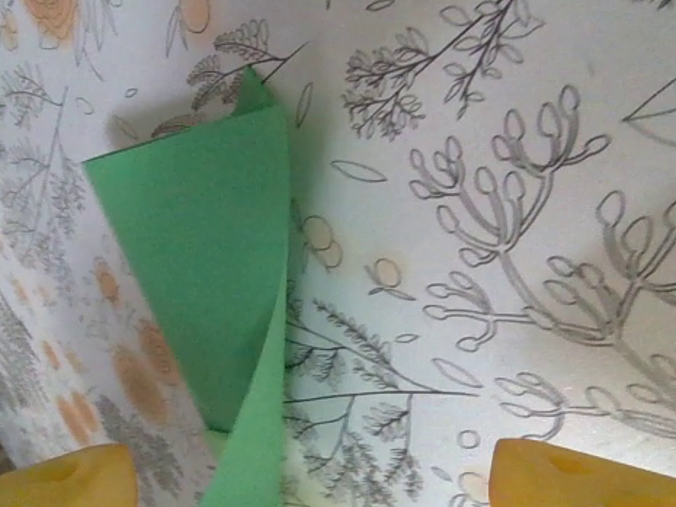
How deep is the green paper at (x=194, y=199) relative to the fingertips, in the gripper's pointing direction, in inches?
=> Approx. 2.9 in
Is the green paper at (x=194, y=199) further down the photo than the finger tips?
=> No
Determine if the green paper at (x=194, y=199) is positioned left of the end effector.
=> Yes
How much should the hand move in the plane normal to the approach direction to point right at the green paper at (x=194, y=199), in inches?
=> Left by 1.2 in / up by 0.8 in
